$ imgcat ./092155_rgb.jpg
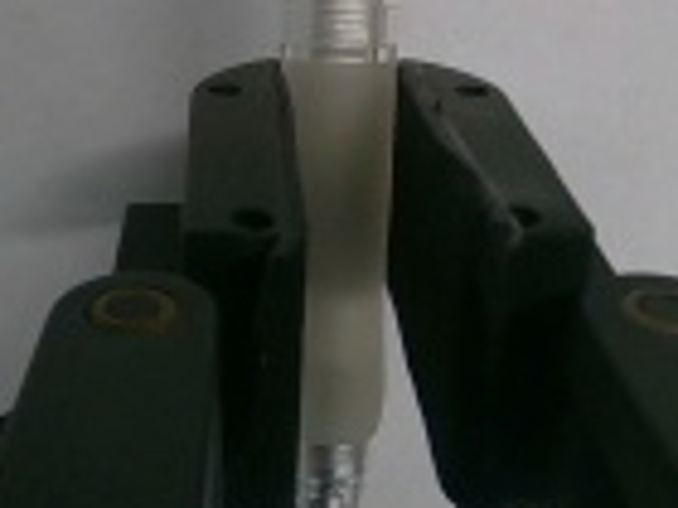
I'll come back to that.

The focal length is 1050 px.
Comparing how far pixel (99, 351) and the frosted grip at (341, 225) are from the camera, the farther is the frosted grip at (341, 225).
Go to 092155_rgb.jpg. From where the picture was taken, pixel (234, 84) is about 9.1 cm away.
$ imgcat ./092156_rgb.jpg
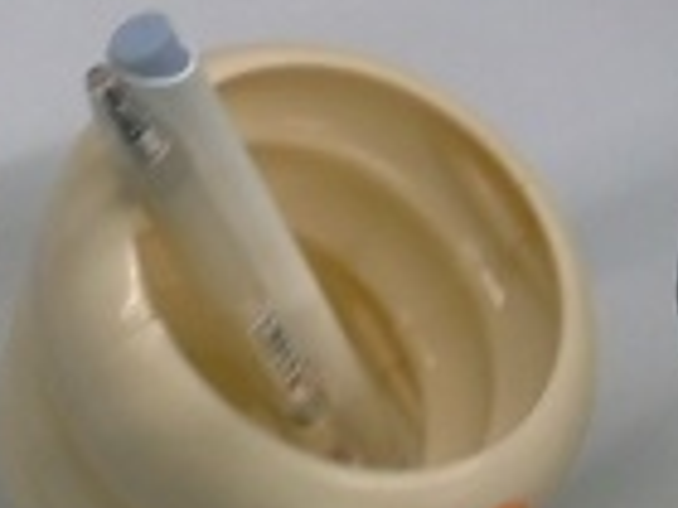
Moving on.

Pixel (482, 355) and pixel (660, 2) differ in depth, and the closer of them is pixel (482, 355).
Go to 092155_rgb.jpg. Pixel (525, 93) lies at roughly 13.8 cm from the camera.
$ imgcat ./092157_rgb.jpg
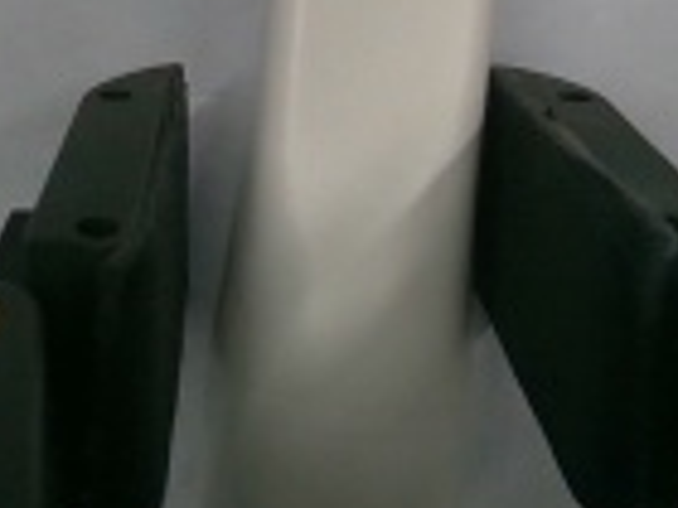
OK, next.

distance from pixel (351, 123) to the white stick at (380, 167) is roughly 0.4 cm
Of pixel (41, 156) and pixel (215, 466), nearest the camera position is pixel (215, 466).
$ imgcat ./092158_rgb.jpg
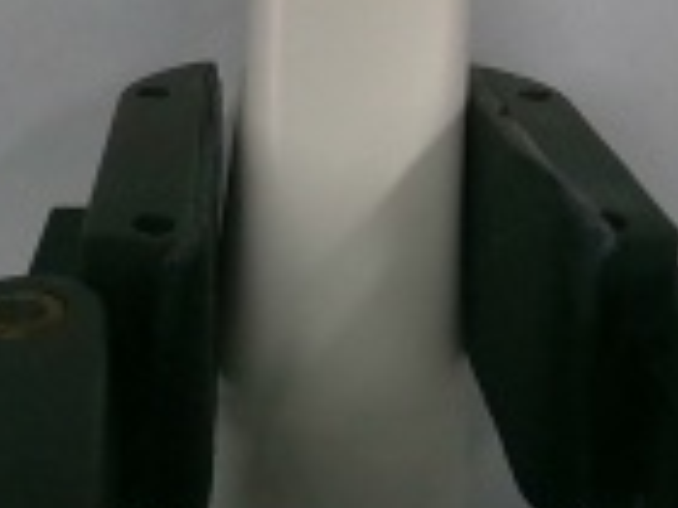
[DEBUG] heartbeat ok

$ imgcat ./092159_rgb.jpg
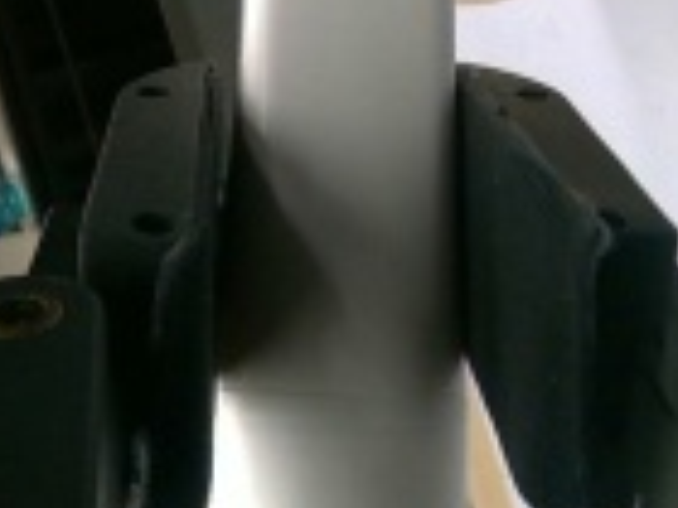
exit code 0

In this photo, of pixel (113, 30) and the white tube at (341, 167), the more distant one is pixel (113, 30).
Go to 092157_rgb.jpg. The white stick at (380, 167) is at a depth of 8.9 cm.
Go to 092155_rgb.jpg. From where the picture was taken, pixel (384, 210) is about 9.4 cm away.
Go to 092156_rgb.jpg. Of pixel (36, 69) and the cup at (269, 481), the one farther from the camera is pixel (36, 69).
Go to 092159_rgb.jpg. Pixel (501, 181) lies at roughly 8.2 cm from the camera.
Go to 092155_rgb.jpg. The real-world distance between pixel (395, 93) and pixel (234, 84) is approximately 1.4 cm.
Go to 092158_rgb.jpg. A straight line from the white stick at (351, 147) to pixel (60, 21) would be 4.4 cm long.
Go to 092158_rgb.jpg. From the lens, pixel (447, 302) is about 8.4 cm away.
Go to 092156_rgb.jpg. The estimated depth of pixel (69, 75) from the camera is 29.3 cm.
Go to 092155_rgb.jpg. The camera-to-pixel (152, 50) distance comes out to 11.3 cm.
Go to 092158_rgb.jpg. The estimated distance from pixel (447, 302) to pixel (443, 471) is 1.3 cm.
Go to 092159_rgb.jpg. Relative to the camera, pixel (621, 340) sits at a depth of 7.0 cm.
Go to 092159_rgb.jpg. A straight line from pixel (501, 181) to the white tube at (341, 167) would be 1.2 cm long.
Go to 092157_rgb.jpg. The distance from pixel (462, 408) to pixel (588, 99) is 2.8 cm.
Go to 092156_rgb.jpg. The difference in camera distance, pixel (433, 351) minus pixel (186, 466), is 8.3 cm.
